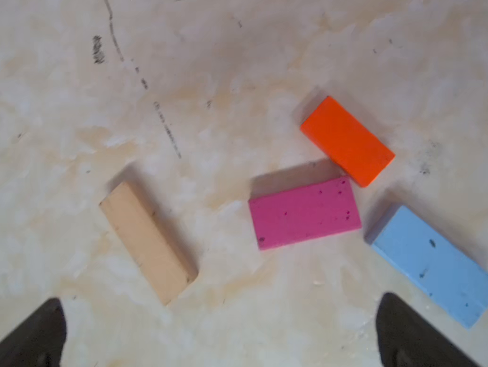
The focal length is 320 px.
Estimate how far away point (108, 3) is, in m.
0.25
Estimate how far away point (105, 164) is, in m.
0.23
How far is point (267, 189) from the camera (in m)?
0.21
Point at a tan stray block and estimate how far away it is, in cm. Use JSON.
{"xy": [148, 243], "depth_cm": 20.2}
